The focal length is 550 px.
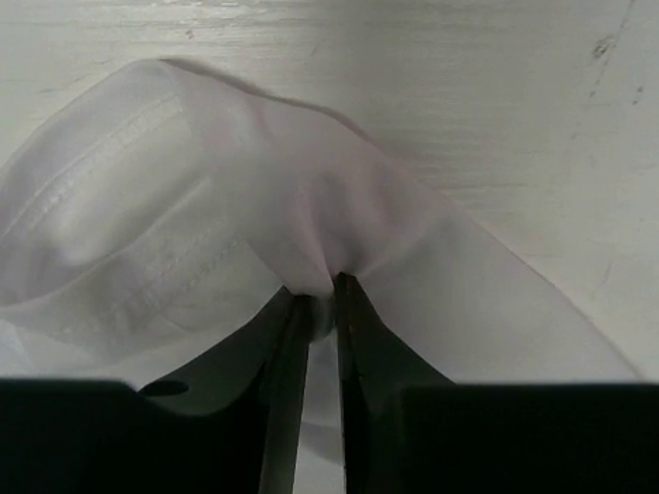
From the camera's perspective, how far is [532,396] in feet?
0.11

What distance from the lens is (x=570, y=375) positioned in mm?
162

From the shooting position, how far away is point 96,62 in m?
0.13

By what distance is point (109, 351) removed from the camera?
16.0cm

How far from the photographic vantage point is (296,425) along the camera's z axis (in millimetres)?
118

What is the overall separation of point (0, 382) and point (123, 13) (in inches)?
4.34

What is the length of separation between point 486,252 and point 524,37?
0.06m

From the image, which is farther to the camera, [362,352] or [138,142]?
[138,142]

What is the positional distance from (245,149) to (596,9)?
0.286ft

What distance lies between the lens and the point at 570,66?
12.6cm

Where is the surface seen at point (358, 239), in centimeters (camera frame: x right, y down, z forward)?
(0.8, -0.2, 14.2)

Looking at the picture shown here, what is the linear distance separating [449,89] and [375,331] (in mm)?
62

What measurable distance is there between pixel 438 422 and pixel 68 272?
139 mm

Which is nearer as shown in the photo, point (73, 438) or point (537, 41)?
point (73, 438)

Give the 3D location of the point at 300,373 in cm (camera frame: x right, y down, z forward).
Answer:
(-0.6, 2.8, 12.5)

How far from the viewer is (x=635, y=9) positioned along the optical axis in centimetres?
12.0

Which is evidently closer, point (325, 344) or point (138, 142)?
point (138, 142)

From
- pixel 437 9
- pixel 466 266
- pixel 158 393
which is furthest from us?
pixel 466 266

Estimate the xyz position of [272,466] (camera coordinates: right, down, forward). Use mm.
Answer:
(-8, 33, 83)

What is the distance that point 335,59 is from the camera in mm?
127

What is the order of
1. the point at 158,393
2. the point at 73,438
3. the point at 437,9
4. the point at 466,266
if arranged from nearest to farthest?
the point at 73,438, the point at 158,393, the point at 437,9, the point at 466,266

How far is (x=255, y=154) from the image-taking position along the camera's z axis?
0.436 feet

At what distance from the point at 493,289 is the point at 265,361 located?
0.08 metres
